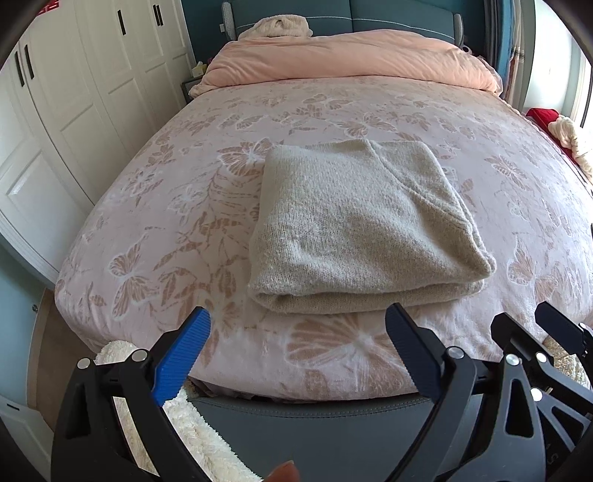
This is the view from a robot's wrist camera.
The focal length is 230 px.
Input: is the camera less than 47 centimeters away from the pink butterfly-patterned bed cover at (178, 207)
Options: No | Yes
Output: Yes
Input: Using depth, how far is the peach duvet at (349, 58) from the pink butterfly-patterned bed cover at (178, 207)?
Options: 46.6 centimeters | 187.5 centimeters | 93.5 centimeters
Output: 93.5 centimeters
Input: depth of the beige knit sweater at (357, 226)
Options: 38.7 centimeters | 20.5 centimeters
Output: 20.5 centimeters
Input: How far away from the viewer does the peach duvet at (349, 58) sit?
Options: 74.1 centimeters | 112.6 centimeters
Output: 74.1 centimeters
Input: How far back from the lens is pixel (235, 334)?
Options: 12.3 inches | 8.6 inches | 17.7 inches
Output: 8.6 inches
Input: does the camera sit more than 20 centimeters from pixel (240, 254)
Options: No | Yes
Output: Yes
